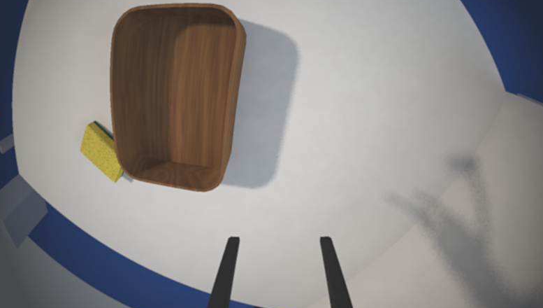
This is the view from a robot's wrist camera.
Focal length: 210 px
[INFO] distance from camera to the sponge near (101, 151): 0.266 m
[INFO] which farther the bin near (176, 93) vs point (298, 284): point (298, 284)
[INFO] 3D distance between the bin near (176, 93) and the sponge near (101, 151): 0.167 m
